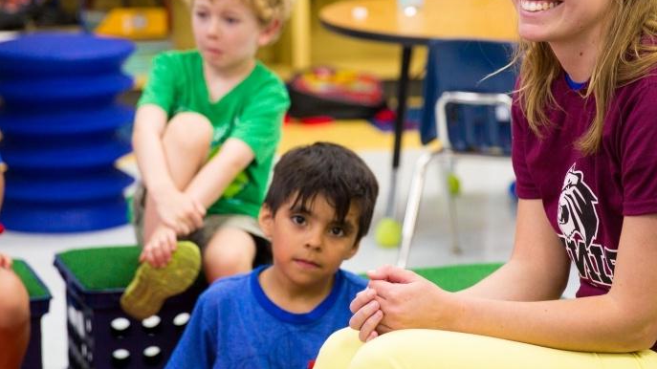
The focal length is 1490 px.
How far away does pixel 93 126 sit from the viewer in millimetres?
4351

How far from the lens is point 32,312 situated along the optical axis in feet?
8.85

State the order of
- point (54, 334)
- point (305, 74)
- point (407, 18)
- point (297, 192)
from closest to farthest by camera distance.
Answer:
point (297, 192) → point (54, 334) → point (407, 18) → point (305, 74)

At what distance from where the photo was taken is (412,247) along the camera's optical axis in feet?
13.6

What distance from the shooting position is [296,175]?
216cm

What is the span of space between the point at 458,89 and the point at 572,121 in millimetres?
1884

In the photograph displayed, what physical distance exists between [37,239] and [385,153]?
1.45 metres

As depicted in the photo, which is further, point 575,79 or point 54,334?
point 54,334

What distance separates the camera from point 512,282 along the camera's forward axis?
201 cm

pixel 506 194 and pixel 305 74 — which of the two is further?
pixel 305 74

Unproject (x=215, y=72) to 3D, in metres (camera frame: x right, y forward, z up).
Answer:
(-0.22, 2.95, 0.22)

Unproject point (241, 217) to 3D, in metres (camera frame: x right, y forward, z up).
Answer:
(-0.17, 2.87, -0.06)

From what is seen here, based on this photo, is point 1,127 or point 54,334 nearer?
point 54,334

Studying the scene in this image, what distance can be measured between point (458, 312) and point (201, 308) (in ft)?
1.95

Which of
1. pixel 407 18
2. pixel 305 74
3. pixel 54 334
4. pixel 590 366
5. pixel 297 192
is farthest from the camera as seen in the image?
pixel 305 74

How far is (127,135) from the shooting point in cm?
529

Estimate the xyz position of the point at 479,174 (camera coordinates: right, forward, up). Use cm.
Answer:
(51, 503, 3)

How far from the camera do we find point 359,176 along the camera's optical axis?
2171mm

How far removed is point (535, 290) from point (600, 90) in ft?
1.14

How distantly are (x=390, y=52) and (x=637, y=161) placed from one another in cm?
519

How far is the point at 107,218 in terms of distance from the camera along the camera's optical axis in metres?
4.34

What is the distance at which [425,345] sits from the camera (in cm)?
171

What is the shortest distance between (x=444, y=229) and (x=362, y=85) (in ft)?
5.47
